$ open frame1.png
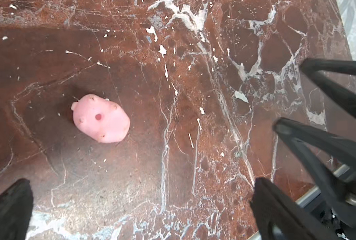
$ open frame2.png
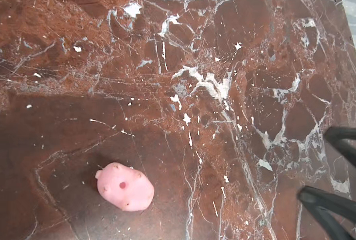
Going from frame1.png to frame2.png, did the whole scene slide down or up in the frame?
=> down
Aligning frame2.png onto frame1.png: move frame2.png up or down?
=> up
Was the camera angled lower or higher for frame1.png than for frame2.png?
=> lower
